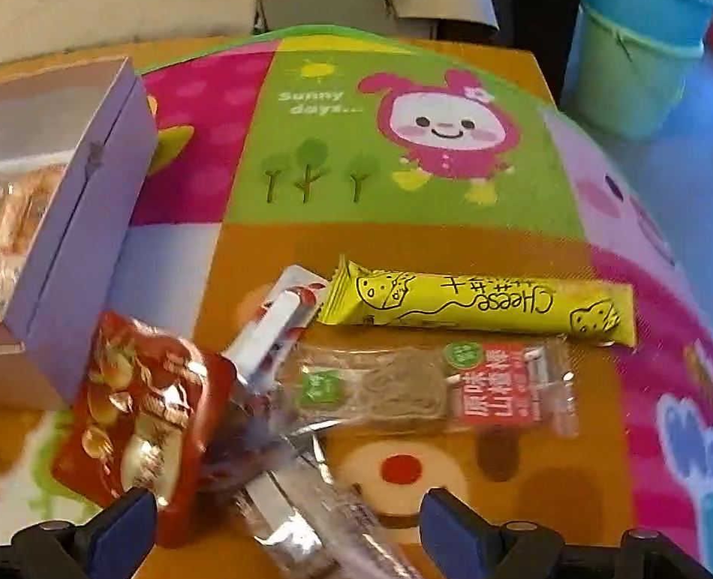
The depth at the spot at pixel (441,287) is 23.9 centimetres.
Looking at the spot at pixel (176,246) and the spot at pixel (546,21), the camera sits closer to the spot at pixel (176,246).
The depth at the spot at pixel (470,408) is 21.9 centimetres.
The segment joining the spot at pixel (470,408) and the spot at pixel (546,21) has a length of 125.9 centimetres.
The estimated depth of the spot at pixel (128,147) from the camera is 29.3 centimetres.
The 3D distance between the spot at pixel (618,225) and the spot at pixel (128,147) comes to 29.0 centimetres.
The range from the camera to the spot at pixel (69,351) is 22.0 centimetres.
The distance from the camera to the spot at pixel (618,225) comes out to 31.4 centimetres.
